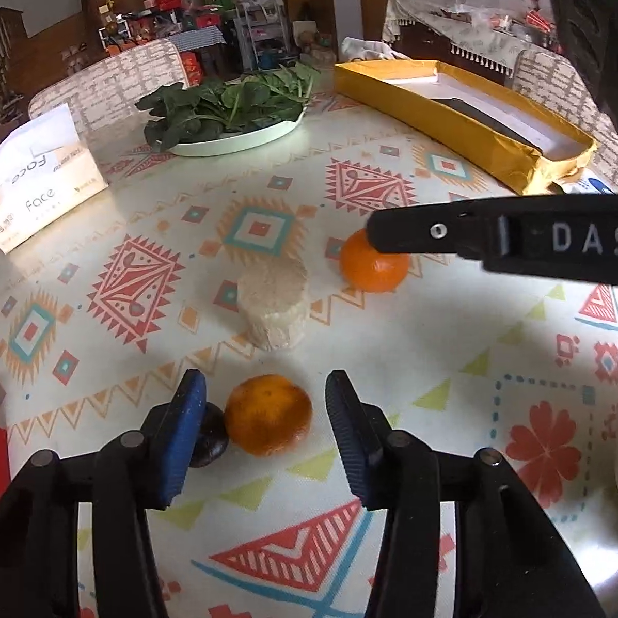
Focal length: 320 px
I'm curious how wide the pale cut block at pixel [271, 297] is. I need it in millimetres. No need to be exact. Digits only.
Answer:
30
The pale cut block at pixel [271, 297] or the small orange fruit at pixel [268, 414]: which one is farther away from the camera?
Answer:
pale cut block
How far off is the dark fruit at pixel [211, 444] from whoever took this picture (millimetres)? No need to be exact. Digits only.
Answer:
116
